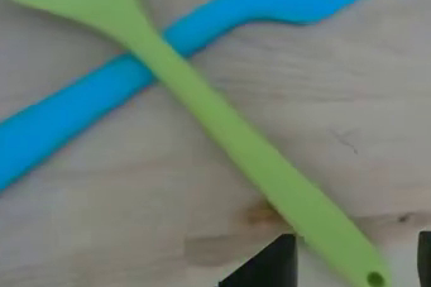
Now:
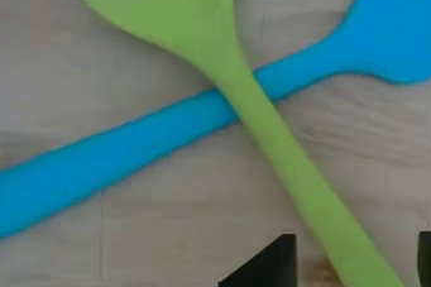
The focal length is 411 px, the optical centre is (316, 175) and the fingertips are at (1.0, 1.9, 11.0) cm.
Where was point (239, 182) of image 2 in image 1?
[168, 139]
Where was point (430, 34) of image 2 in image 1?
out of view
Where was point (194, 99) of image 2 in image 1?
[108, 66]
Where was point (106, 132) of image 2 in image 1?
[28, 109]
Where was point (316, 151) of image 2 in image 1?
[235, 98]
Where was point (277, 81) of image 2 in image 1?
[185, 38]
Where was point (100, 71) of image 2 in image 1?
[10, 53]
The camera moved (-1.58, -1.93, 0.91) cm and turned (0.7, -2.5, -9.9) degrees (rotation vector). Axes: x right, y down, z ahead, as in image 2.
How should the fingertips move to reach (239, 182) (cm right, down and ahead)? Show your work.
Match in image 1: (168, 139)
Lens distortion: small
Corrected for the turn = (168, 139) rotated by (-0.7, 2.5, 9.9) degrees = (196, 122)
Disparity in y = 122 − 182 = -60 px
Pixels from centre = 122 − 175 = -53 px
Depth = (focal length × move down − pixels from centre × move ahead) / disparity = (411 × (-1.93) − (-53) × 0.91) / (-60) = (-793.23 − (-48.23)) / (-60) = -745 / (-60) = 12.4 cm
Right of the camera = (x − centre x) × depth / focal length = (239 − 316) × 12.4 / 411 = -2.3 cm
Down from the camera = (y − centre y) × depth / focal length = (182 − 175) × 12.4 / 411 = 0.2 cm
From the fingertips = (right, down, depth) − fingertips = (-2.3, 0.2, 12.4) − (1.0, 1.9, 11.0) = (-3.3, -1.7, 1.4) cm
Between the fingers? no
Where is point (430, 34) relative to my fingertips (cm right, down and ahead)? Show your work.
Match in image 1: out of view, so can't triangulate
Depth by eye ≈ 12.0 cm
Right of the camera = (x − centre x) × depth / focal length = (430 − 316) × 12.0 / 411 = 3.3 cm
Down from the camera = (y − centre y) × depth / focal length = (34 − 175) × 12.0 / 411 = -4.1 cm
From the fingertips = (right, down, depth) − fingertips = (3.3, -4.1, 12.0) − (1.0, 1.9, 11.0) = (2.3, -6.0, 1.0) cm
Between the fingers? no
